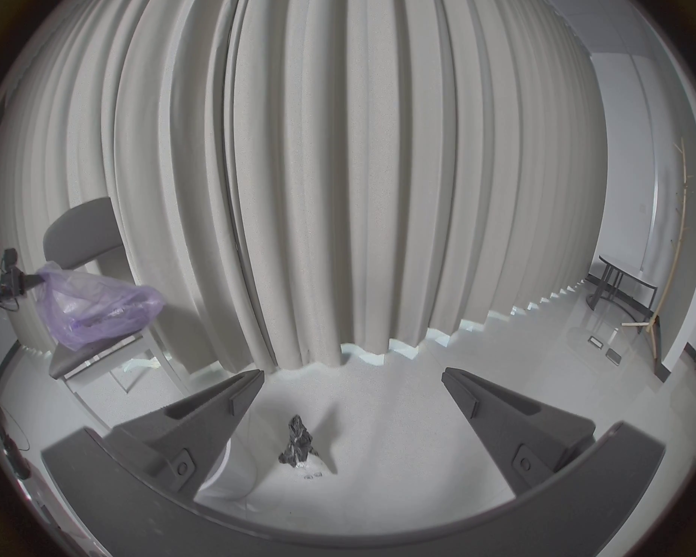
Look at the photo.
- range to point (346, 225): 62.2 cm
- distance from point (346, 225) to point (257, 200): 28.5 cm
- closer to camera (point (415, 244) vs point (233, 126)): point (233, 126)
- distance camera to point (257, 200): 46.4 cm
